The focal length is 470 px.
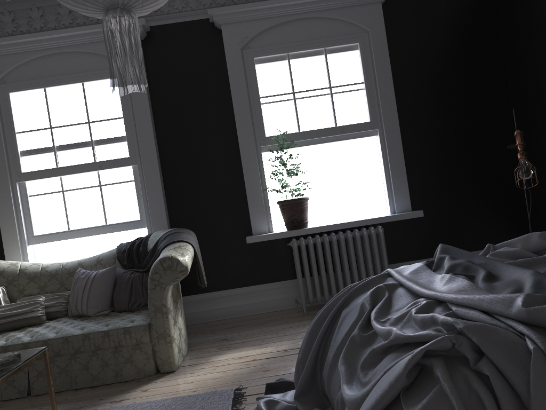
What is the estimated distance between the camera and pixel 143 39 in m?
5.42

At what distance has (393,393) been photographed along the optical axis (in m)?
1.57

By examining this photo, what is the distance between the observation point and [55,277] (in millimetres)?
4775

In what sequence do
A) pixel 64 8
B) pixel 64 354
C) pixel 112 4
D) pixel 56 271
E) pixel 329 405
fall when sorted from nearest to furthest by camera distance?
1. pixel 112 4
2. pixel 329 405
3. pixel 64 354
4. pixel 56 271
5. pixel 64 8

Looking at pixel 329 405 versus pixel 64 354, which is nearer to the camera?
pixel 329 405

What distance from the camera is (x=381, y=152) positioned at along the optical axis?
5.43m

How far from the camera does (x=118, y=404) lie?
10.8 ft

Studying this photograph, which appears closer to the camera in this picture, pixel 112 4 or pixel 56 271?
pixel 112 4

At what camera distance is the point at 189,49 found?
5452 millimetres

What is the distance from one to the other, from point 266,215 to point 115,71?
3.34 meters

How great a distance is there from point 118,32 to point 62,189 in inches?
144

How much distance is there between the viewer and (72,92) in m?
5.34

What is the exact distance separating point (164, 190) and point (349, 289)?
10.3 ft

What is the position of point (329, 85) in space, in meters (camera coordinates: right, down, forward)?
(0.64, -1.48, 5.42)

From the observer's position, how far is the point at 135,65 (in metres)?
2.21

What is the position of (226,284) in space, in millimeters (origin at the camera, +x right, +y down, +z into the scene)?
(-543, 817, 5499)

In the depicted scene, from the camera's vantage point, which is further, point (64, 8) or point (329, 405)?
point (64, 8)

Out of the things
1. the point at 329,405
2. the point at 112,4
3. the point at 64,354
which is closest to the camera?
the point at 112,4

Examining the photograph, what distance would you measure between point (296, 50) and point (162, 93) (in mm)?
1611

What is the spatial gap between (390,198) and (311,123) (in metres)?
1.25

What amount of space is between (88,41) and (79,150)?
1203 millimetres

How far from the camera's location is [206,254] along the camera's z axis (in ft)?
18.0

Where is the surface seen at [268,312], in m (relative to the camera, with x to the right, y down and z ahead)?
(-0.05, 1.13, 5.47)
